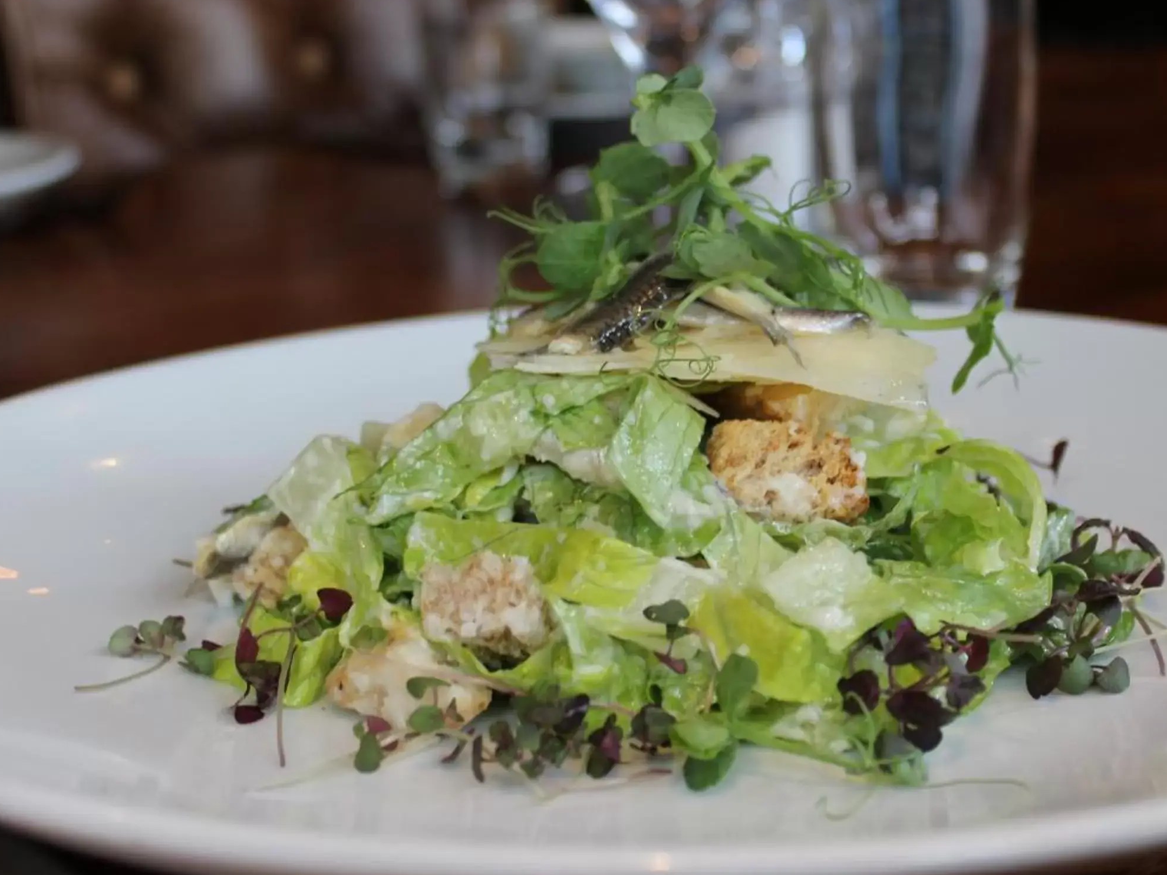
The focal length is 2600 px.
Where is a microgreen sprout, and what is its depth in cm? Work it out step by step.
Position in the image: (141, 647)
Endpoints: (73, 689), (183, 620)
Apparent size = sqrt((183 - 73)^2 + (689 - 620)^2) = 130 px
Real size: about 1.9 cm
Depth = focal length * real size / apparent size = 2600 * 1.9 / 130 = 38.0 cm
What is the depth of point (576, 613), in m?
0.38
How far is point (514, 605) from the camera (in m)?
0.38
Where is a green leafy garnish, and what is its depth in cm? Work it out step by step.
Position in the image: (705, 230)
Endpoints: (500, 213), (998, 311)
Apparent size = sqrt((998 - 500)^2 + (311 - 213)^2) = 508 px
Real size: about 8.7 cm
Depth = focal length * real size / apparent size = 2600 * 8.7 / 508 = 44.5 cm
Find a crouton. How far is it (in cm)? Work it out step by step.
Position in the image: (392, 682)
Endpoints: (330, 673), (489, 696)
Apparent size = sqrt((489 - 330)^2 + (696 - 673)^2) = 161 px
Real size: about 2.3 cm
Depth = focal length * real size / apparent size = 2600 * 2.3 / 161 = 37.1 cm
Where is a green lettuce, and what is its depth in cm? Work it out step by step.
Position in the image: (478, 438)
Endpoints: (367, 512), (620, 375)
Apparent size = sqrt((620 - 367)^2 + (512 - 375)^2) = 288 px
Real size: about 4.6 cm
Depth = focal length * real size / apparent size = 2600 * 4.6 / 288 = 41.5 cm
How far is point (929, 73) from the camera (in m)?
0.64
